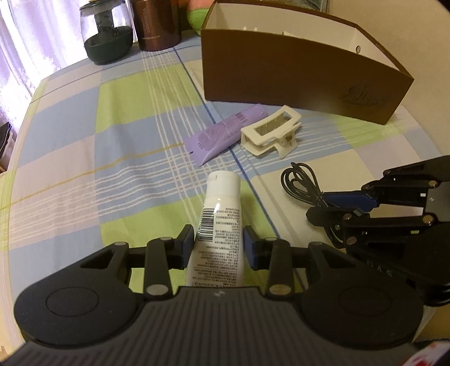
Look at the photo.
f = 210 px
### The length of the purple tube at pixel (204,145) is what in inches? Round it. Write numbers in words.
four inches

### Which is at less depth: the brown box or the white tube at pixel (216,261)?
the white tube

